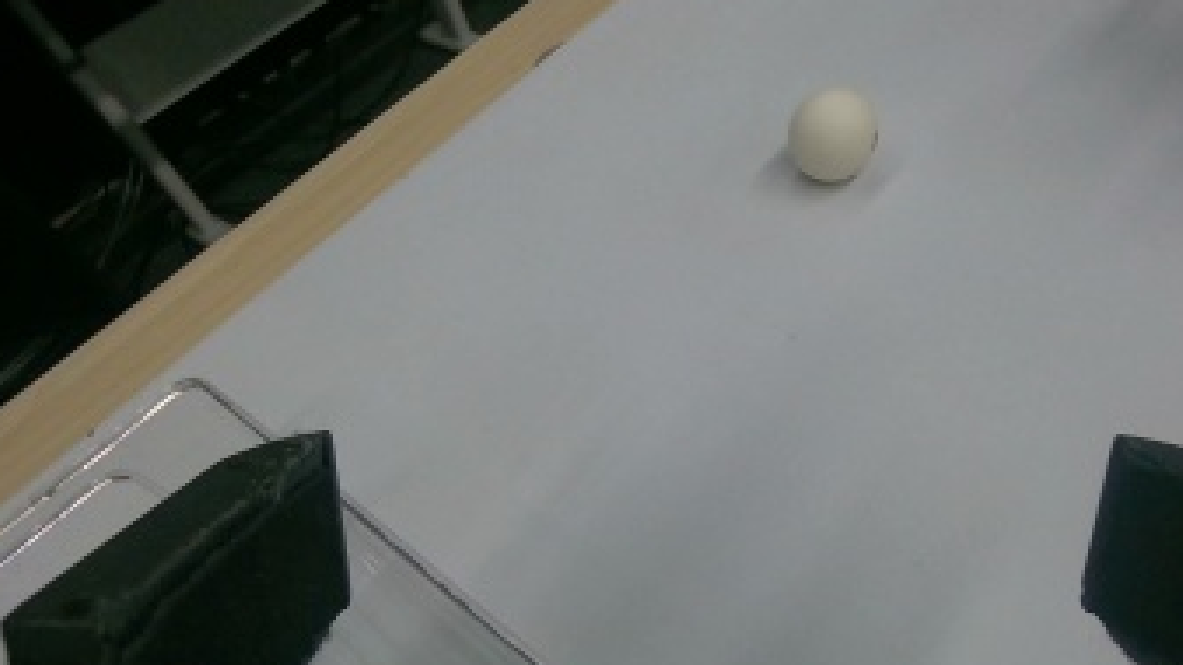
[request] how wide the white ball seen at (834, 124) is? Use mm.
[reply] 38
[request] what depth is the white ball seen at (834, 124) at
Use mm.
[reply] 328
